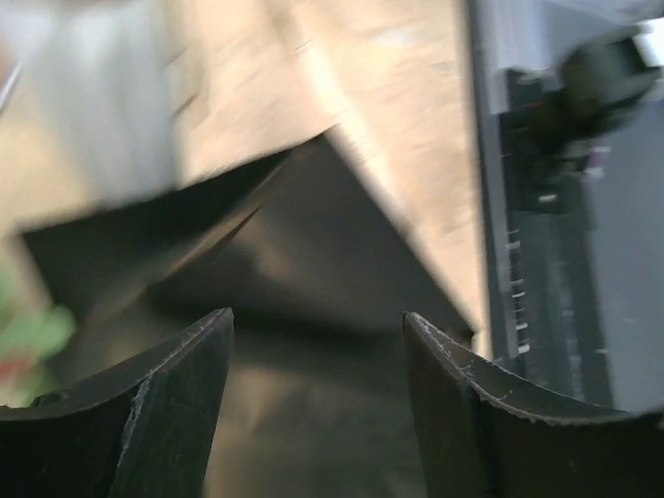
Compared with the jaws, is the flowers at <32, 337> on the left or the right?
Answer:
Left.
